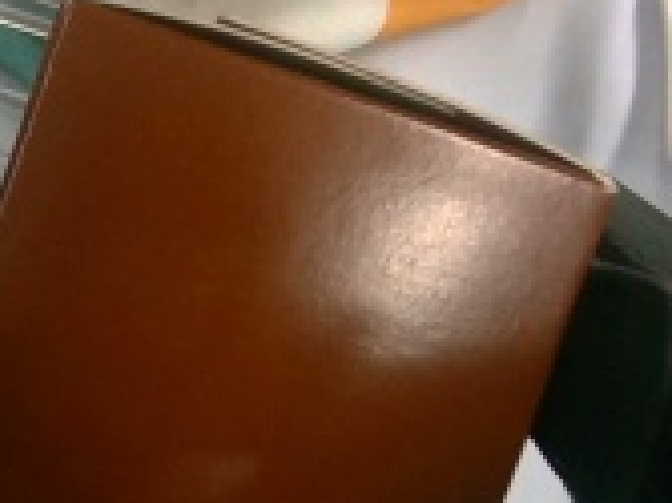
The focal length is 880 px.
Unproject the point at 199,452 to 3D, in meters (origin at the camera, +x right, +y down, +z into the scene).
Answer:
(-0.012, 0.017, 0.076)

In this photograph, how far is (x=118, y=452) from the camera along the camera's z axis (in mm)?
75

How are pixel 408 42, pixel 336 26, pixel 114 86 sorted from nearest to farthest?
pixel 114 86, pixel 336 26, pixel 408 42

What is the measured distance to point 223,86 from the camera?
0.072 m

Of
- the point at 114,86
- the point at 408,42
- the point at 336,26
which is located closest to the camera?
the point at 114,86

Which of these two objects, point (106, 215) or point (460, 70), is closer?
point (106, 215)

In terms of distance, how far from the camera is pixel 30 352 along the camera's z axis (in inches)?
2.91

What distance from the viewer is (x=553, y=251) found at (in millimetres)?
80

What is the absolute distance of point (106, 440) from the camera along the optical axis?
7.5cm

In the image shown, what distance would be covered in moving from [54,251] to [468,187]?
35 millimetres

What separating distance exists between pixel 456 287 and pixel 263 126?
0.021m

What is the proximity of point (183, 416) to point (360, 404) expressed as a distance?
1.5 centimetres

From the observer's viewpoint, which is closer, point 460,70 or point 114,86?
point 114,86

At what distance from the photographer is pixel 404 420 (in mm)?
79

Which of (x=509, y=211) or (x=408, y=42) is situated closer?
(x=509, y=211)

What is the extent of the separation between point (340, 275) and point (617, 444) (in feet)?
0.098

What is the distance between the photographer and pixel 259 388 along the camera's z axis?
0.076 meters

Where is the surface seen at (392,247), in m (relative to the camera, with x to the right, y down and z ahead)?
(0.004, 0.000, 0.076)

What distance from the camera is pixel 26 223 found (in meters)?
0.073

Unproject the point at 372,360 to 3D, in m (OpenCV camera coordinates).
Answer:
(0.003, 0.009, 0.077)

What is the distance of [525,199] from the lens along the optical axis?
0.078m
